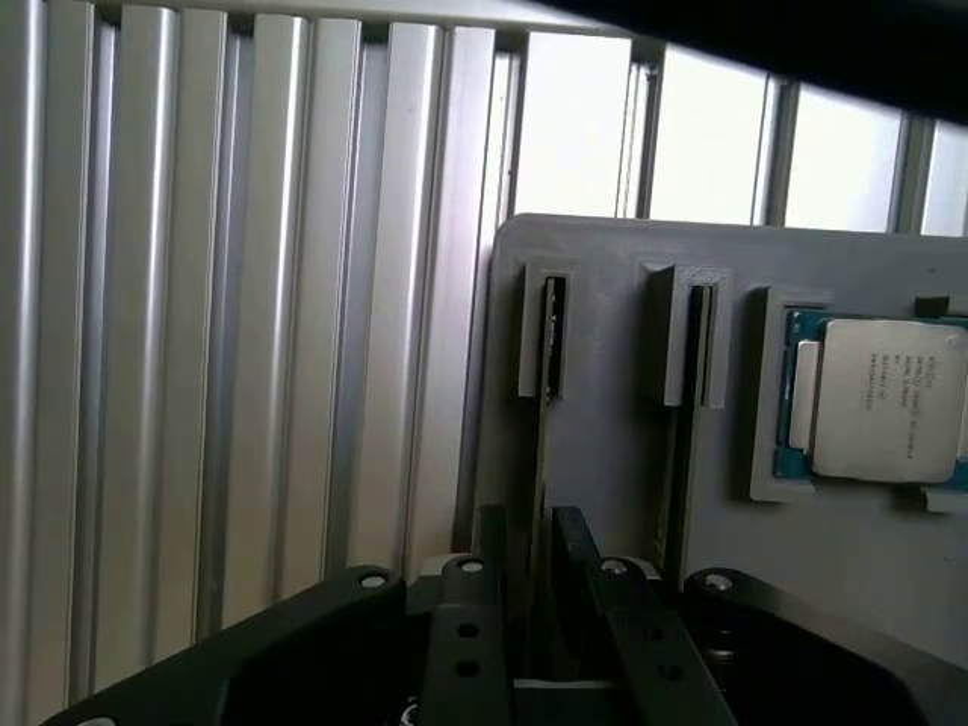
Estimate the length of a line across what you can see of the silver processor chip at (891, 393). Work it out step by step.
True size: about 4.2 cm
Edges: (882, 482), (899, 321)
Size in the image = sqrt((899 - 882)^2 + (482 - 321)^2) = 162 px
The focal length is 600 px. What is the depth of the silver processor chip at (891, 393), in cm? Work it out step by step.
Distance from the camera = focal length * true size / size in the image = 600 * 4.2 / 162 = 15.6 cm
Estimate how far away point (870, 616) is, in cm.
16.9
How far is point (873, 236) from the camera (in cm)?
16.4
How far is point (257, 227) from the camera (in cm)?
17.6
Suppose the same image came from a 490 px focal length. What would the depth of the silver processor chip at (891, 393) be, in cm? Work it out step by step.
Distance from the camera = focal length * true size / size in the image = 490 * 4.2 / 162 = 12.7 cm
